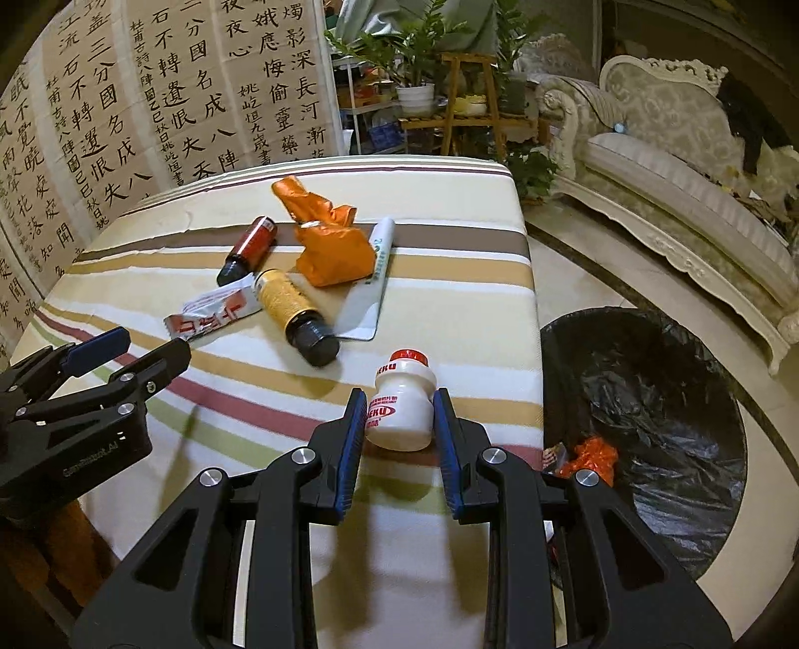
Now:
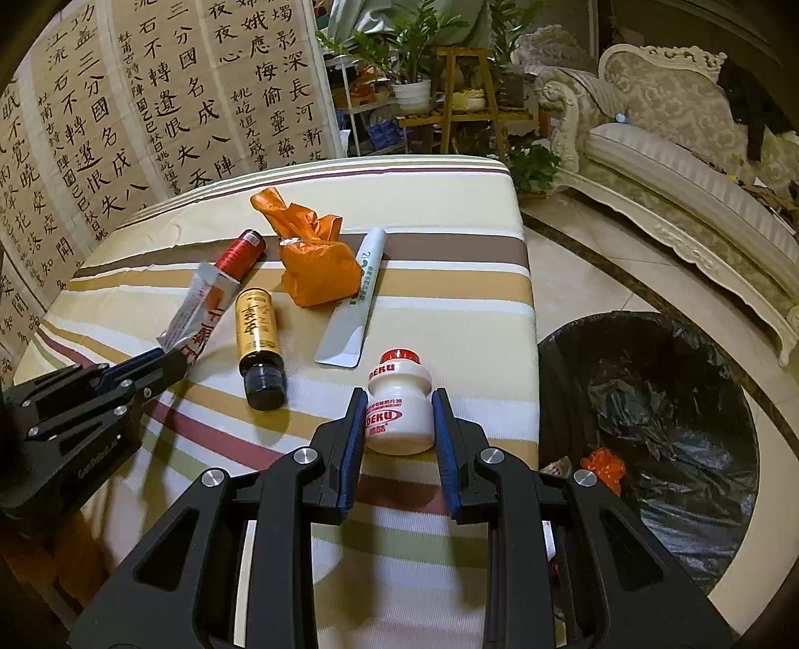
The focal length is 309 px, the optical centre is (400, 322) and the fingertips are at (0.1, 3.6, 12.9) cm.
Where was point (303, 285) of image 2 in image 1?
[321, 265]
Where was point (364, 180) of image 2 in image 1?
[375, 176]
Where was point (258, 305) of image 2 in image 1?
[281, 280]
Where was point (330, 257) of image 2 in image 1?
[349, 239]
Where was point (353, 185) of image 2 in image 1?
[365, 180]
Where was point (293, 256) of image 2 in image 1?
[315, 237]
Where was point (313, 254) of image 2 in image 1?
[334, 236]
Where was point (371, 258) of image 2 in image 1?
[383, 244]
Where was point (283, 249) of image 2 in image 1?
[305, 231]
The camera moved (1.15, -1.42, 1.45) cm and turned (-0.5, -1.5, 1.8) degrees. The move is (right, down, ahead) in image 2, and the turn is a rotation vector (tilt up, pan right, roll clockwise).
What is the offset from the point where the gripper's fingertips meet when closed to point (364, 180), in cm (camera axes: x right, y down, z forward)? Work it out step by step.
In image 1: (375, 176)
Lens distortion: too large to triangulate
Depth ≈ 29.1 cm
Right of the camera ≈ -3.7 cm
Down from the camera ≈ -14.5 cm
Offset = (right, down, depth) − fingertips = (-3.7, -14.5, 29.1) − (0.1, 3.6, 12.9) = (-3.8, -18.1, 16.2) cm
Would the fingertips close on that exact spot? no
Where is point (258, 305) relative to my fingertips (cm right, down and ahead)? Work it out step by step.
In image 1: (281, 280)
Lens distortion: too large to triangulate
Depth ≈ 15.6 cm
Right of the camera ≈ -7.8 cm
Down from the camera ≈ -0.9 cm
Offset = (right, down, depth) − fingertips = (-7.8, -0.9, 15.6) − (0.1, 3.6, 12.9) = (-7.9, -4.5, 2.7) cm
Would the fingertips close on that exact spot? no
